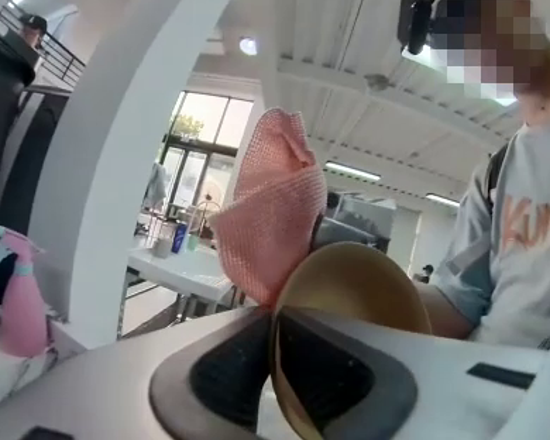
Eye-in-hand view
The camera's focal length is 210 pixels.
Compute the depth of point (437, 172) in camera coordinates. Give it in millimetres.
I'd say 3508 millimetres.

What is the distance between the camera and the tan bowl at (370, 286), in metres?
Approximately 0.143 metres.

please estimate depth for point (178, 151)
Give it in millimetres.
Approximately 5368 millimetres.

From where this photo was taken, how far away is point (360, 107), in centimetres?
About 240.0 centimetres from the camera.

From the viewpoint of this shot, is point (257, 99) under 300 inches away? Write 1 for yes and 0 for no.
1

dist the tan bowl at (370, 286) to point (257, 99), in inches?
Looks like 229.7 inches.

